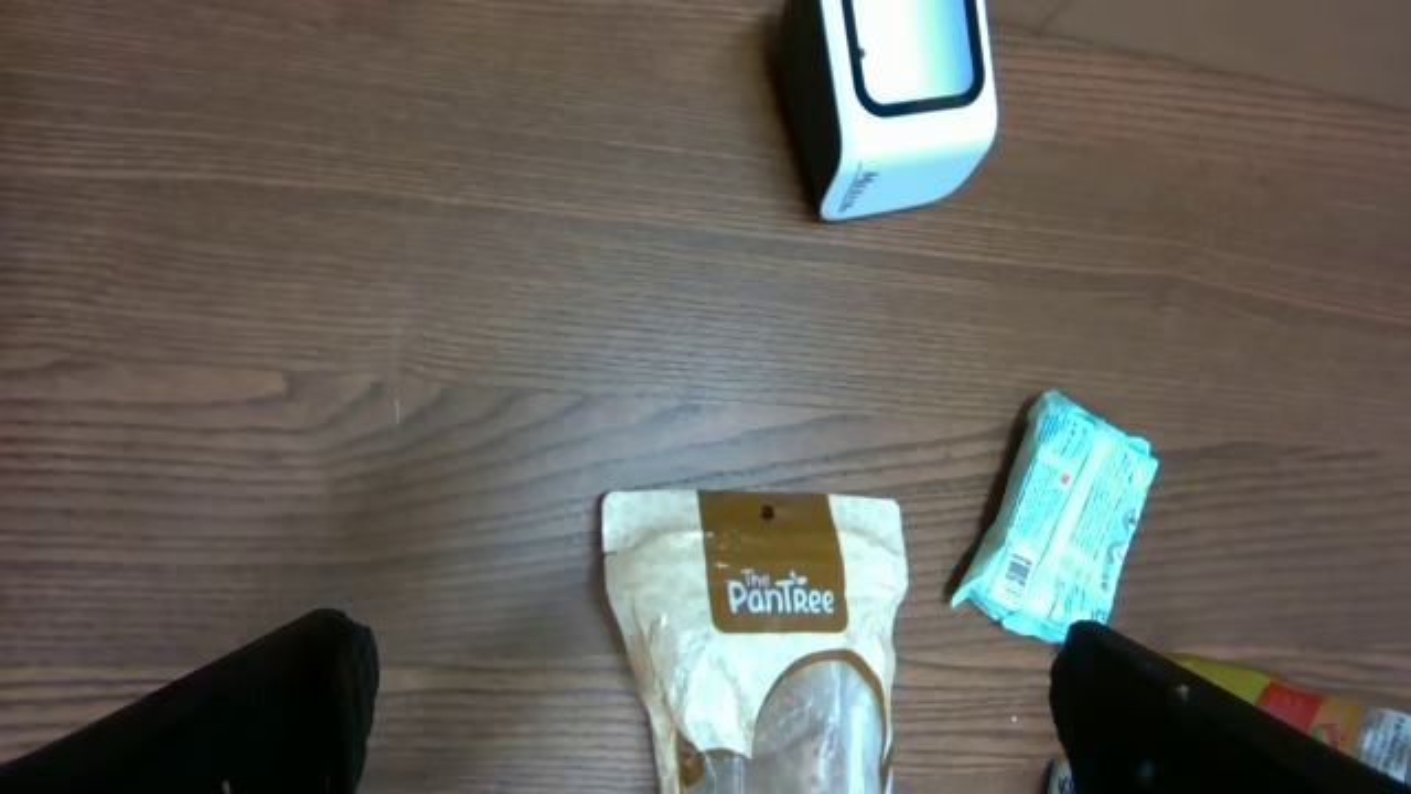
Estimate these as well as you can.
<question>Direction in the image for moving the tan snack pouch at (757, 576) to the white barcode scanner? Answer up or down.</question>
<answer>up</answer>
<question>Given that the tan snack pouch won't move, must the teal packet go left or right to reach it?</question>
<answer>left</answer>
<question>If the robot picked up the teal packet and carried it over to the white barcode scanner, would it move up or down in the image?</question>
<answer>up</answer>
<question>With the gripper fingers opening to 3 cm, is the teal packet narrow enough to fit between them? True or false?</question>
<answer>false</answer>
